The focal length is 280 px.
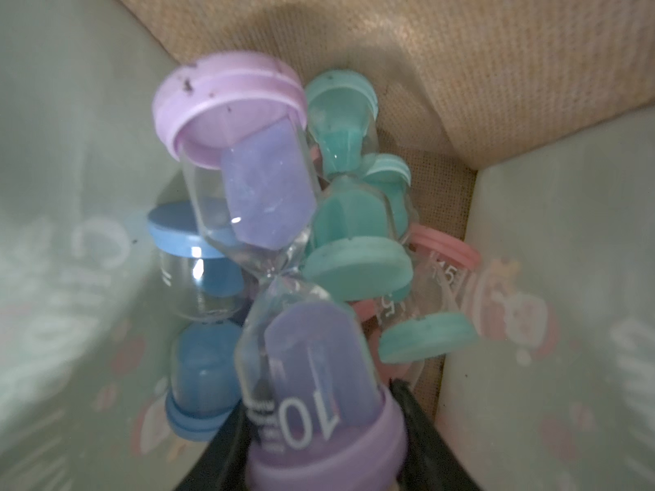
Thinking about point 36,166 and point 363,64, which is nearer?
point 36,166

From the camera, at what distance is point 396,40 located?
95 millimetres

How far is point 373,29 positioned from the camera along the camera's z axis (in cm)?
9.2

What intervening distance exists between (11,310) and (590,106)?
7.27 inches

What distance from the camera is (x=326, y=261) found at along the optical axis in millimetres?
96

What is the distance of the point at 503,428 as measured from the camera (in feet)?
0.466

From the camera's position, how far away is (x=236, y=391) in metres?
0.127

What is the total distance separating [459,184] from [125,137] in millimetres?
186

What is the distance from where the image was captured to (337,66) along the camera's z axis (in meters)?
0.113

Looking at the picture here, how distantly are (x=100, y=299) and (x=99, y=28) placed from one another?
0.242 feet

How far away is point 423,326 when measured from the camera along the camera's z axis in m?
0.116

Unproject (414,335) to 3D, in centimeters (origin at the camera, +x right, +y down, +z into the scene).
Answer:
(3.5, 3.4, 11.6)

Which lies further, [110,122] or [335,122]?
[335,122]

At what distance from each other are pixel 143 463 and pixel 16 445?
63 millimetres

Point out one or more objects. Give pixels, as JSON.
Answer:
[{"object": "purple hourglass", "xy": [306, 361]}]

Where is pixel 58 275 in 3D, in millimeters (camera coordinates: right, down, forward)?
(-75, 8, 73)

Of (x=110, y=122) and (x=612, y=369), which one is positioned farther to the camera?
(x=612, y=369)

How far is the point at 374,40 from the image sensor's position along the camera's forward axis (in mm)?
97
